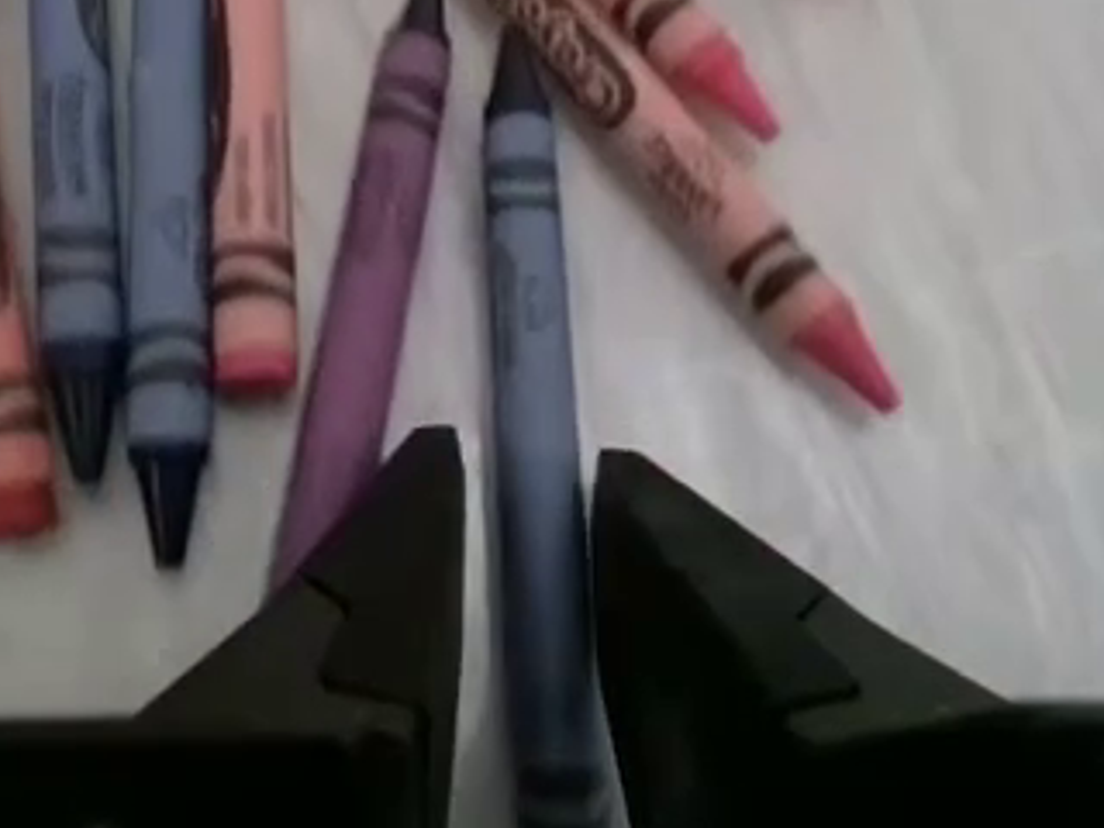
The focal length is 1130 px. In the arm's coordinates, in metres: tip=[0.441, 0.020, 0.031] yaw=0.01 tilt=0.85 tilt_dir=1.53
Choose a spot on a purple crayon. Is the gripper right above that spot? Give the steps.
Purple crayon: pixel (363, 274)
Where the gripper would land: (521, 498)
Error right in the picture ≈ -0.016 m
Error up in the picture ≈ 0.021 m
Picture right, in the arm's axes = (cos(yaw), sin(yaw)) = (cos(0.01), sin(0.01)) = (1.000, 0.010)
Picture up, in the arm's axes = (-sin(yaw), cos(yaw)) = (-0.010, 1.000)
Move = error right × picture right + error up × picture up = -0.016 × (1.000, 0.010) + 0.021 × (-0.010, 1.000) = (-0.016, 0.021) m
Target = tip + move = (0.441, 0.020) + (-0.016, 0.021) = (0.425, 0.041) m
Distance to move = √((-0.016)² + 0.021²) = 0.026 m
Lined up (within 0.02 m)? 0.026 ≥ 0.02, so no
